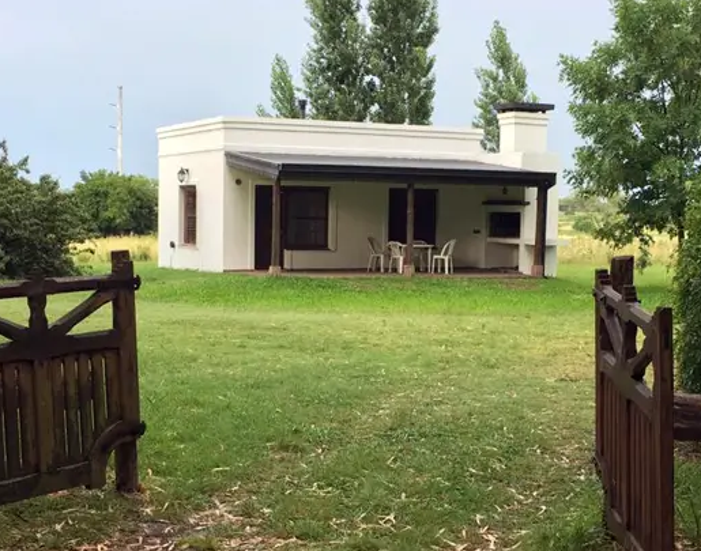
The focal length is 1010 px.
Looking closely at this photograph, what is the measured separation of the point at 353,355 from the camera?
36.5ft

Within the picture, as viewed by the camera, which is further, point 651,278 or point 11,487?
point 651,278

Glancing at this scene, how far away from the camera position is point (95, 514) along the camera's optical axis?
216 inches

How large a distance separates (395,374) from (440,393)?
39.9 inches

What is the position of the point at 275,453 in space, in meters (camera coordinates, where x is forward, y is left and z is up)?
(6.77, 0.50, -1.20)

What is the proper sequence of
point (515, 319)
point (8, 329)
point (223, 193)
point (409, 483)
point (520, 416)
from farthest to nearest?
point (223, 193)
point (515, 319)
point (520, 416)
point (409, 483)
point (8, 329)

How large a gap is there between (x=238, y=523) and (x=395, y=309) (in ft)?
37.7

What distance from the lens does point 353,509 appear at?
5.57 metres

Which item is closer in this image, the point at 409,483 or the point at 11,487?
the point at 11,487

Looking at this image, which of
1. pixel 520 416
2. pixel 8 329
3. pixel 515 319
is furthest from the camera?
pixel 515 319

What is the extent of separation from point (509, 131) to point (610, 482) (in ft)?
69.5

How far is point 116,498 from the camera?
5.74 metres

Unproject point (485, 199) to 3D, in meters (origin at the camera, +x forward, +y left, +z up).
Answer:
(25.40, -3.40, 1.92)

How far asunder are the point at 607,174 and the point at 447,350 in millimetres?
11334

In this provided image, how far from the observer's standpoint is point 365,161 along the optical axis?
76.5 ft

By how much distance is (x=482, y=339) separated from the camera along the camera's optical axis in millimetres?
12758

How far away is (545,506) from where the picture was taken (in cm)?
569

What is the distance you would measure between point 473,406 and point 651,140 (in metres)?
14.7

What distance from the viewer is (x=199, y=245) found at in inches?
961

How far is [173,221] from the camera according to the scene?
84.5ft

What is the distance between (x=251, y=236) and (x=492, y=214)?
20.1 ft

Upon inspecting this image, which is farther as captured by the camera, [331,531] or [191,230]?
[191,230]

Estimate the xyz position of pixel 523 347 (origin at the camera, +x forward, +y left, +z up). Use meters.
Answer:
(12.01, -2.07, -0.86)
